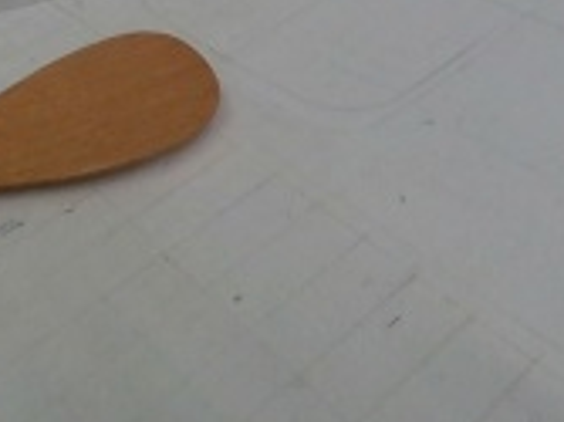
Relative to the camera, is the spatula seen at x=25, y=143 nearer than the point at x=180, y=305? no
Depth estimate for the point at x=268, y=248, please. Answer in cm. Measured from the camera, the point at x=268, y=248 is 23.0 centimeters away.
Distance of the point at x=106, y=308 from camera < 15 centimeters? no
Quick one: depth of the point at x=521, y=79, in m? The point at x=521, y=79 appears at a camera distance of 0.279 meters.
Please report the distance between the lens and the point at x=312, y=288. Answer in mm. The camera sees the point at x=312, y=288 at a depth of 220 millimeters.
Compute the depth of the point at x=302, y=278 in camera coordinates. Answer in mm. The point at x=302, y=278 appears at a camera distance of 222 millimeters.
